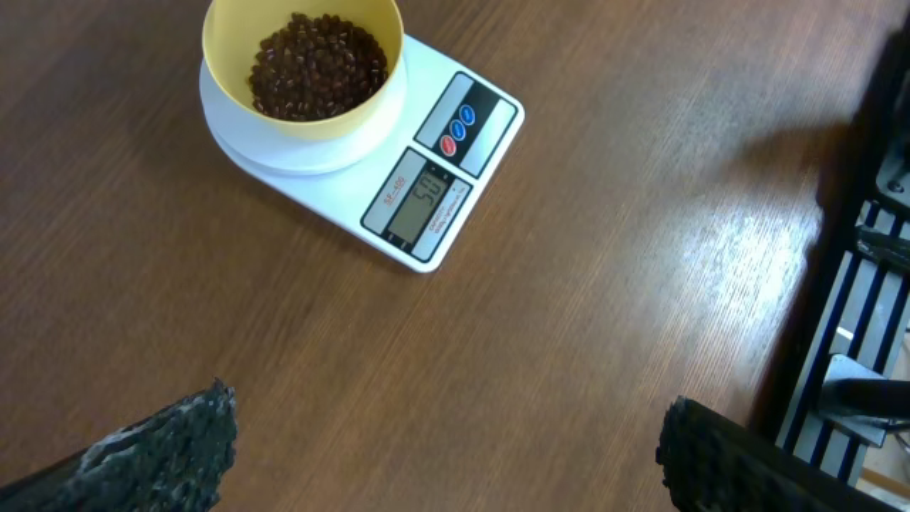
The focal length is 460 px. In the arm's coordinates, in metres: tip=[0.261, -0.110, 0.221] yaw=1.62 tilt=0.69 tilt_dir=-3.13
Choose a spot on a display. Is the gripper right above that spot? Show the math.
Display: pixel (423, 202)
Where the gripper would land: (442, 381)
Gap right in the picture ~ -0.016 m
Gap up in the picture ~ 0.123 m
Picture right, in the arm's axes = (cos(yaw), sin(yaw)) = (cos(1.62), sin(1.62)) = (-0.049, 0.999)
Picture up, in the arm's axes = (-sin(yaw), cos(yaw)) = (-0.999, -0.049)
Move = gap right * picture right + gap up * picture up = -0.016 * (-0.049, 0.999) + 0.123 * (-0.999, -0.049) = (-0.122, -0.022) m
Target = tip + move = (0.261, -0.110) + (-0.122, -0.022) = (0.139, -0.132) m
Distance to move = sqrt((-0.122)**2 + (-0.022)**2) = 0.124 m
Lined up (within 0.02 m)? 0.124 >= 0.02, so no
